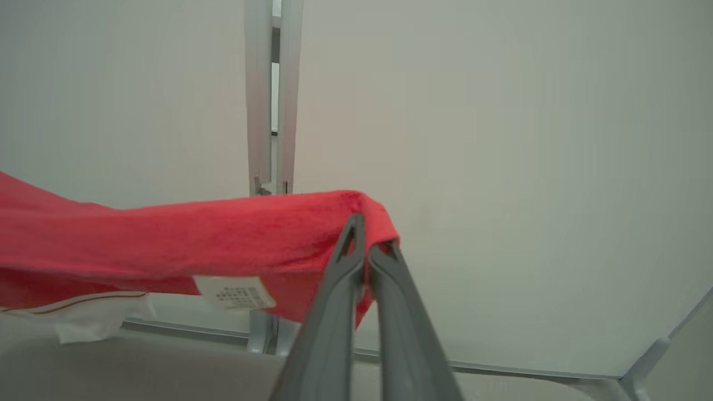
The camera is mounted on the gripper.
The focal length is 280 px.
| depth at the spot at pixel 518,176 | 19.6 inches. |
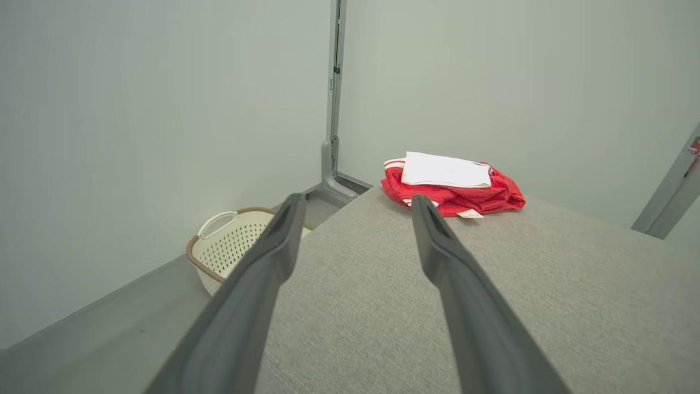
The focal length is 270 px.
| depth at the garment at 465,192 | 15.9 inches. |
